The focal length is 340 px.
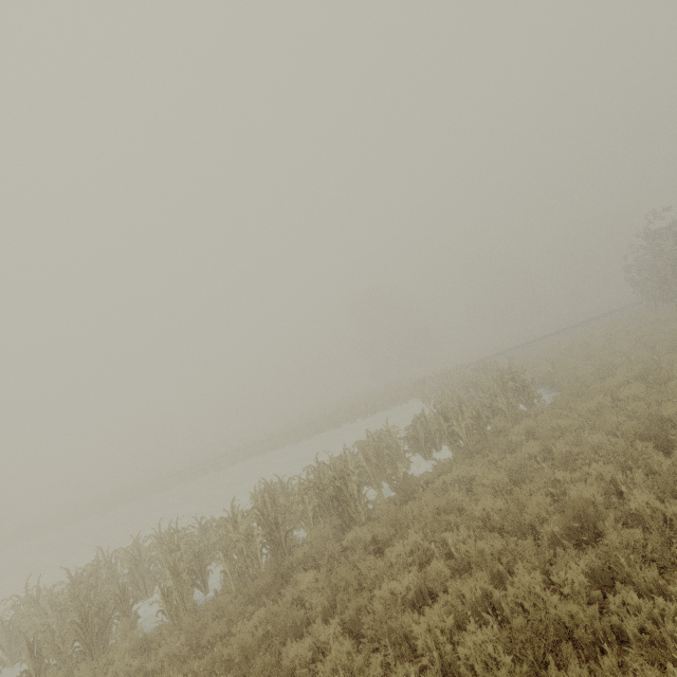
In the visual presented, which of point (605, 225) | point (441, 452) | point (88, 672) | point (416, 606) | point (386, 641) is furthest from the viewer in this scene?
point (605, 225)

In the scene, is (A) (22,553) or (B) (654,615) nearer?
(B) (654,615)

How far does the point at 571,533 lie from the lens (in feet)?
18.1

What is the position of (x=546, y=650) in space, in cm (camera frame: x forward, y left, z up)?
(390, -239, -359)

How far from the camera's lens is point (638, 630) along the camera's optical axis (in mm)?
3717

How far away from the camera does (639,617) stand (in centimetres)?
373

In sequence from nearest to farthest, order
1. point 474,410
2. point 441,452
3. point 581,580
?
point 581,580, point 474,410, point 441,452

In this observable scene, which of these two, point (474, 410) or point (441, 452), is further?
point (441, 452)

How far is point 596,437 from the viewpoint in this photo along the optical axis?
8.20m

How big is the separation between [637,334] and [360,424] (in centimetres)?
2034

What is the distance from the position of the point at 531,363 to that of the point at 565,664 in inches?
943

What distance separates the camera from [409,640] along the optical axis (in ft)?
15.6

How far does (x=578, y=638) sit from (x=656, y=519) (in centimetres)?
259

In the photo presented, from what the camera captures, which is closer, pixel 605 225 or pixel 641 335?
pixel 641 335

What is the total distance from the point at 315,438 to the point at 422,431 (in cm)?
2156

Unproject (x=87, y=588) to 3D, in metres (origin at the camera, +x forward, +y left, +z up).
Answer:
(8.07, 5.99, -5.96)

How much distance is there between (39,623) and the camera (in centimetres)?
820

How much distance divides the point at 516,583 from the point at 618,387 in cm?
1071

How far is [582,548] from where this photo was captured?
5434 mm
